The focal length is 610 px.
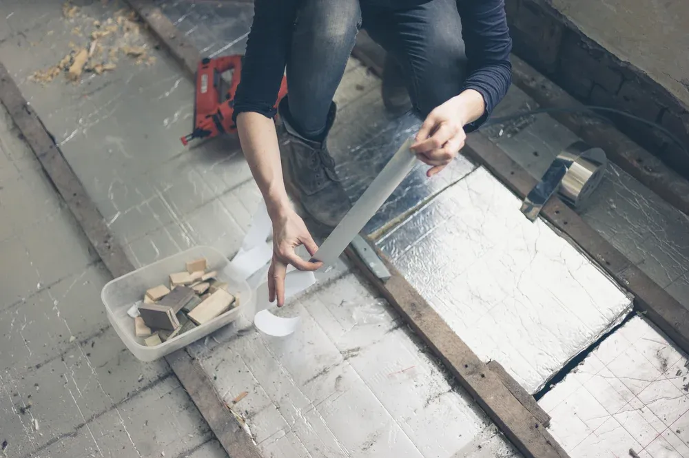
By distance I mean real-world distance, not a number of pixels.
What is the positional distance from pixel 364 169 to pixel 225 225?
514 millimetres

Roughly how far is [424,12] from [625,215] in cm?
94

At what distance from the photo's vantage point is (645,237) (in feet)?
6.42

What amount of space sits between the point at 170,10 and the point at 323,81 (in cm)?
124

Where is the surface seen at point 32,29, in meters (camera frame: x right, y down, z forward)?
(-1.28, -0.82, 2.51)

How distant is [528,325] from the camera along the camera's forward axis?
181 cm

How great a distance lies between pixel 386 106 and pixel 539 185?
2.06 feet

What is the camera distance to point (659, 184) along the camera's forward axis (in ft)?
6.60

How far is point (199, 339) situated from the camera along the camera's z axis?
5.88ft

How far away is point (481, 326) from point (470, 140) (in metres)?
0.67

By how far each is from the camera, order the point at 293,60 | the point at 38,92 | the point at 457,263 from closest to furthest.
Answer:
1. the point at 293,60
2. the point at 457,263
3. the point at 38,92

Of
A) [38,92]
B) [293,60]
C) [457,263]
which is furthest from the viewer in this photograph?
[38,92]

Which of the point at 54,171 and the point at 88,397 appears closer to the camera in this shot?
the point at 88,397

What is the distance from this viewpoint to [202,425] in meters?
1.68

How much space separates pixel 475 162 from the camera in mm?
2115

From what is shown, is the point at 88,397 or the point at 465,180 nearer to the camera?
the point at 88,397

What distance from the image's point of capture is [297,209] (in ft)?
6.64

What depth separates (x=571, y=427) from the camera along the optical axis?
65.1 inches

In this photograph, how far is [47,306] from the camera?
6.13 ft

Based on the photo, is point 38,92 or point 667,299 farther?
point 38,92

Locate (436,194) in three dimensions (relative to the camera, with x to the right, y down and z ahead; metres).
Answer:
(0.31, -0.12, 2.06)

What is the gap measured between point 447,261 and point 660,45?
91 centimetres

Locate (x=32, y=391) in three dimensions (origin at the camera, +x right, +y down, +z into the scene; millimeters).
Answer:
(-877, 456, 1725)
